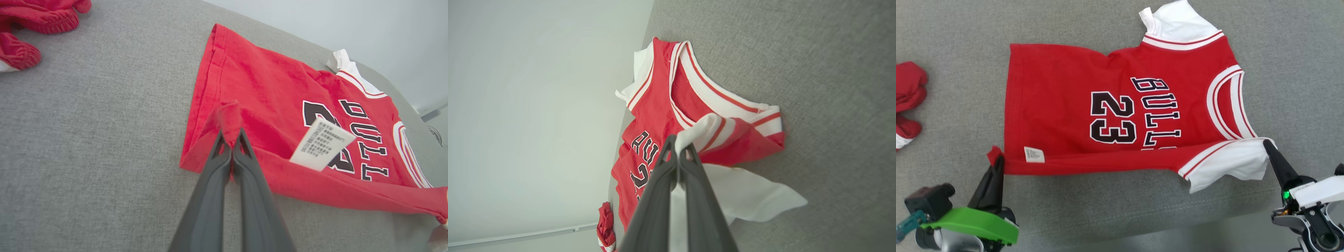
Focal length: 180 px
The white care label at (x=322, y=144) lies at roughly 10.7 cm from the camera.
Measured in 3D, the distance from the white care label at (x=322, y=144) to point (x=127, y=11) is 27.8 cm.
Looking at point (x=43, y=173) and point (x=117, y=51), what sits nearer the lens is point (x=43, y=173).
